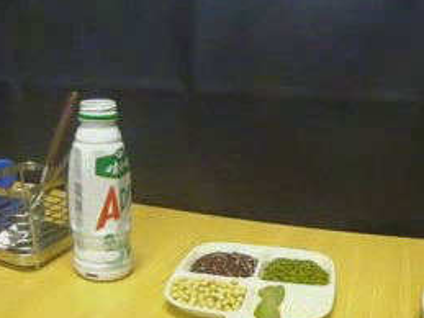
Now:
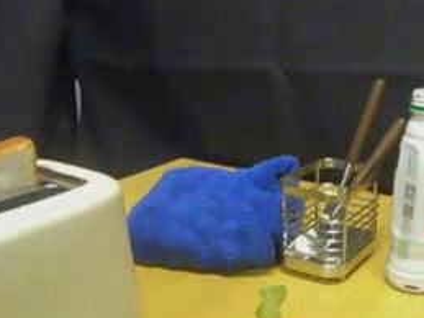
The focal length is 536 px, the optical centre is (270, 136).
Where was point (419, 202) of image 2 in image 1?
[85, 199]
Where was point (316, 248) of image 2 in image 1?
[13, 239]
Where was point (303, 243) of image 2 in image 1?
[5, 235]
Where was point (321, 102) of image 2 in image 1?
[47, 112]
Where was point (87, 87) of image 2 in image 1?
out of view
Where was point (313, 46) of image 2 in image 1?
[42, 60]
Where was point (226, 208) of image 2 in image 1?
out of view
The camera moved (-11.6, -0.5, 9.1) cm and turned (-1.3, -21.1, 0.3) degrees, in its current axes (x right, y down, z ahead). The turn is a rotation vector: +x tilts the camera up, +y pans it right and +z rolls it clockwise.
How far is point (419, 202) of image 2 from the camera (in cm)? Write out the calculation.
In image 1: (85, 199)
Lens distortion: too large to triangulate
Estimated depth: about 44.3 cm
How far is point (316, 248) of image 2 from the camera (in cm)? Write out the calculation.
In image 1: (13, 239)
Lens distortion: too large to triangulate
Estimated depth: about 49.8 cm
